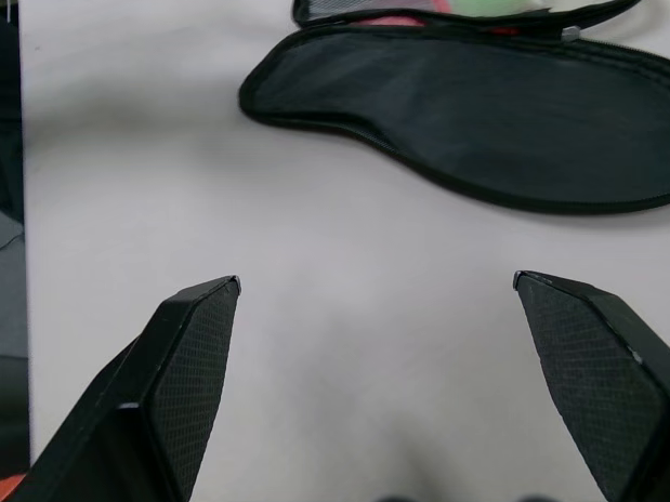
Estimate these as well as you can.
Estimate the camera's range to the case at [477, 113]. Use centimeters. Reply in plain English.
The case at [477, 113] sits 24.3 centimeters from the camera.
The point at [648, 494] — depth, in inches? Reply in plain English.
The point at [648, 494] is at a depth of 2.5 inches.
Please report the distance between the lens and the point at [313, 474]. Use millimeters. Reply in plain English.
The point at [313, 474] appears at a camera distance of 138 millimeters.
